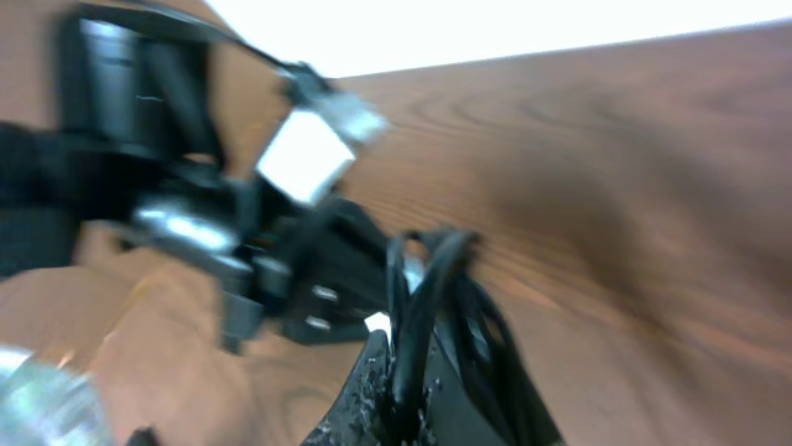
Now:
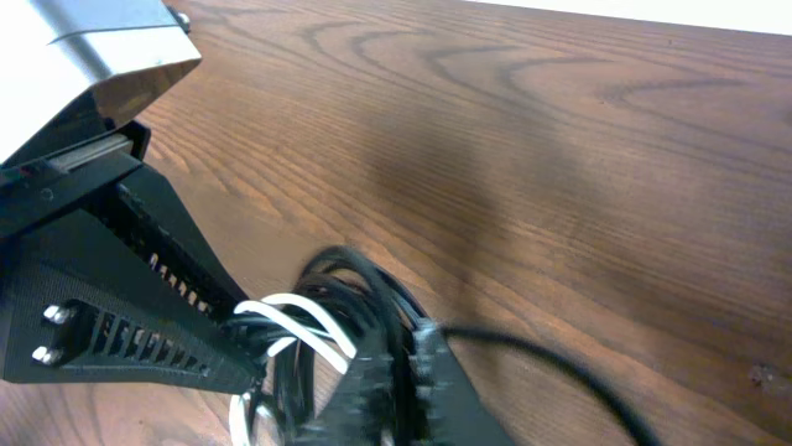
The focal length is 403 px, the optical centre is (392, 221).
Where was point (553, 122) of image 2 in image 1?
[656, 138]
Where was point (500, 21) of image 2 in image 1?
[586, 60]
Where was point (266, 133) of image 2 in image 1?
[395, 195]
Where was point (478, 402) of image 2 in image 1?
on the gripper
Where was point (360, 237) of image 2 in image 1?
[489, 268]
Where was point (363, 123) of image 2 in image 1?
[475, 172]
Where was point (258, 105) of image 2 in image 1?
[385, 174]
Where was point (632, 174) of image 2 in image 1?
[753, 171]
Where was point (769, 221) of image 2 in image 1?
out of view
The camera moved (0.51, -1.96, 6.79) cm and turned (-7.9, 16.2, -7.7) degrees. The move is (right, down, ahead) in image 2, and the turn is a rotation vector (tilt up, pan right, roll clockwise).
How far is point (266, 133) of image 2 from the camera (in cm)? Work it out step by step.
Match in image 1: (395, 195)
Lens distortion: small
Corrected for the turn = (395, 195) rotated by (7.9, -16.2, 7.7) degrees = (285, 129)
Parallax in x = 285 − 266 = 19 px
Pixels from centre = 285 − 392 = -107 px
Depth = (focal length × move right − pixels from centre × move ahead) ÷ parallax = (403 × 0.51 − (-107) × 6.79) ÷ 19 = (205.53 − (-726.53)) ÷ 19 = 932.06 ÷ 19 = 49.1 cm
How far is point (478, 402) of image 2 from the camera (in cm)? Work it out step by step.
Match in image 1: it moves with the camera, so can't triangulate
Estimated depth ≈ 6.3 cm
